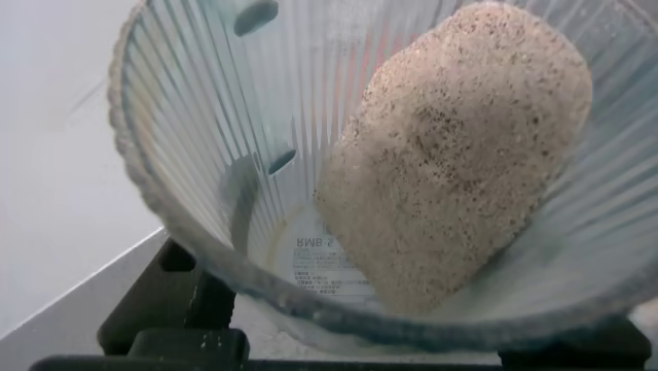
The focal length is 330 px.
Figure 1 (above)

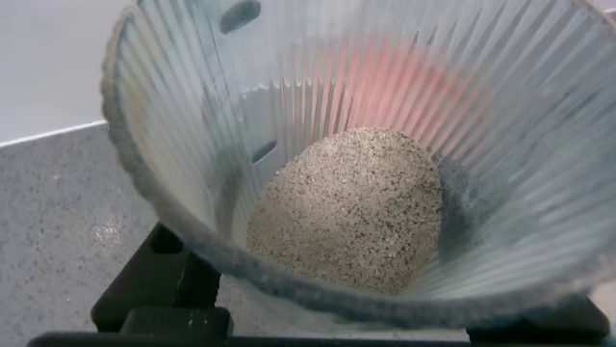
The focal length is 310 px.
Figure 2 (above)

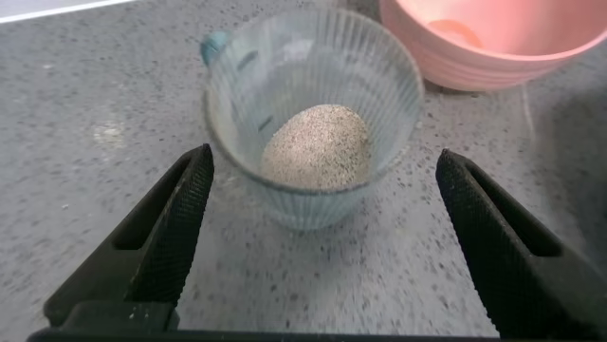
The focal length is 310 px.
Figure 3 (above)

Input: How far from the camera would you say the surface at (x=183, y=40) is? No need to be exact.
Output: About 262 millimetres
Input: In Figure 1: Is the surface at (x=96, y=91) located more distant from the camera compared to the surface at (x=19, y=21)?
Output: Yes
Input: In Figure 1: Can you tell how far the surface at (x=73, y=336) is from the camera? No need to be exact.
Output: About 600 millimetres
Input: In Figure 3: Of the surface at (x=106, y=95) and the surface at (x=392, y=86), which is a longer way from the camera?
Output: The surface at (x=106, y=95)
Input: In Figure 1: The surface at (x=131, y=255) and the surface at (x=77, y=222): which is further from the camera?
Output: The surface at (x=131, y=255)
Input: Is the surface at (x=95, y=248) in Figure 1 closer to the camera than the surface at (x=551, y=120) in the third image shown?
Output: No
